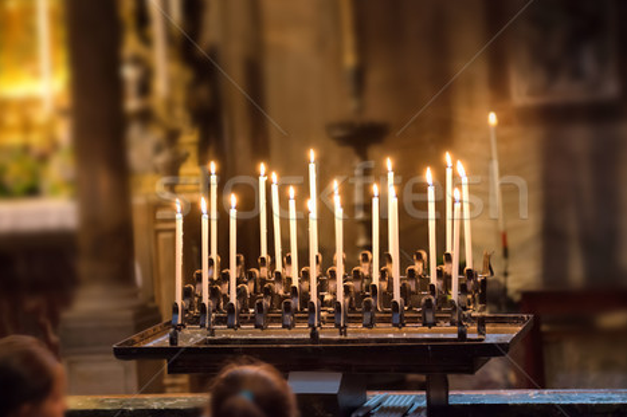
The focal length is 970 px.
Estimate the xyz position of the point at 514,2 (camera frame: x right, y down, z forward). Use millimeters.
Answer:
(981, -1007, 4700)

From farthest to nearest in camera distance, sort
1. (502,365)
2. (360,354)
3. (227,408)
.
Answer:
(502,365), (360,354), (227,408)

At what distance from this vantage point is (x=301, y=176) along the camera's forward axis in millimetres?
4576

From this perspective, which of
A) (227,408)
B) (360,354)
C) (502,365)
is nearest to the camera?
(227,408)

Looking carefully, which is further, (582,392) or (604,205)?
(604,205)

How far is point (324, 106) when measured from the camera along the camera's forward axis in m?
4.94

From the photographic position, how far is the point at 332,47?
16.3ft

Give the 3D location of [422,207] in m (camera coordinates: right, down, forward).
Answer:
(0.50, -0.01, 4.45)

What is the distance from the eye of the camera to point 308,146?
15.6ft

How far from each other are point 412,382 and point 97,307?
1.53 m

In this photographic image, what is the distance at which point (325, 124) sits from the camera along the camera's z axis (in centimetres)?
486

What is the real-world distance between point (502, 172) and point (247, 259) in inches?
54.5

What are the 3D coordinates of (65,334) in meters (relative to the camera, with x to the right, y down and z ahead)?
(-1.17, 0.60, 4.64)

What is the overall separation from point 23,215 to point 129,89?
1229mm

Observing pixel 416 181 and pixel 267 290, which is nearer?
pixel 267 290

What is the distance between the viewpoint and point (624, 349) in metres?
4.68

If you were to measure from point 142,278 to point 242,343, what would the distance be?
1.91 m

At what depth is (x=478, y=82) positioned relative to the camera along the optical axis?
15.3 feet

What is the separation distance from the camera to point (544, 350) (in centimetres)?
448

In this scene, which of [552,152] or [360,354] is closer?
[360,354]

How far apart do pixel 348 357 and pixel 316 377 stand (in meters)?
0.16

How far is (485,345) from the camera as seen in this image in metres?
2.56

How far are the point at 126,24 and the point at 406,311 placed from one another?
2812 millimetres
